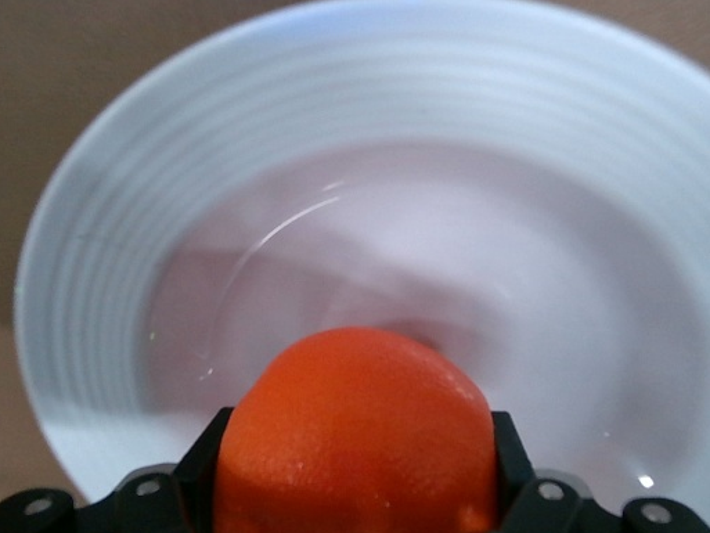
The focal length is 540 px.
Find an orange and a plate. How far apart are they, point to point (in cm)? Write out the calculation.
Orange: pixel (356, 470), depth ≈ 11.5 cm
Plate: pixel (497, 179), depth ≈ 14.0 cm
Offset in the image plane ≈ 7.5 cm
Depth offset = 14.0 − 11.5 = 2.5 cm
Straight-line distance = √(offset in the image plane² + depth offset²) = √(7.5² + 2.5²) = 7.9 cm
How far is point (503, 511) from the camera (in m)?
0.120
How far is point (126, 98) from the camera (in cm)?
12.4
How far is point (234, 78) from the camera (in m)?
0.122
